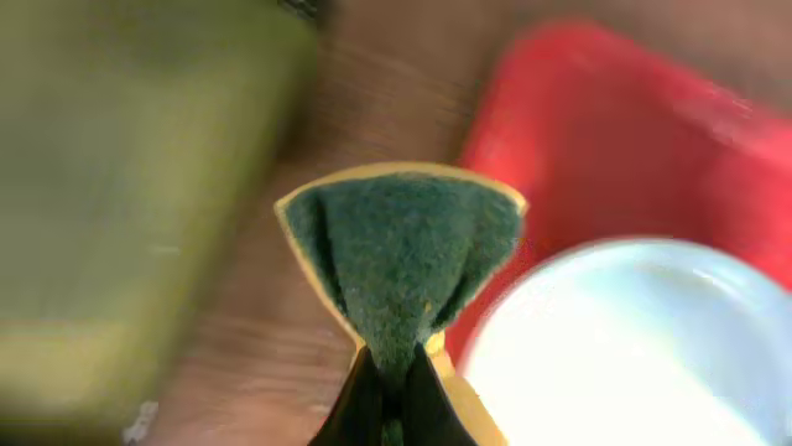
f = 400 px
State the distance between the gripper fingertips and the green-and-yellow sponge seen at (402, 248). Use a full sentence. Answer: The straight-line distance between the gripper tips and the green-and-yellow sponge seen at (402, 248) is 29 millimeters.
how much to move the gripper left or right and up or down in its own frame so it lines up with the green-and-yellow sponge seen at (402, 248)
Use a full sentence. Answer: The sideways and vertical offset from the gripper's axis to the green-and-yellow sponge seen at (402, 248) is 2 millimeters to the right and 29 millimeters up.
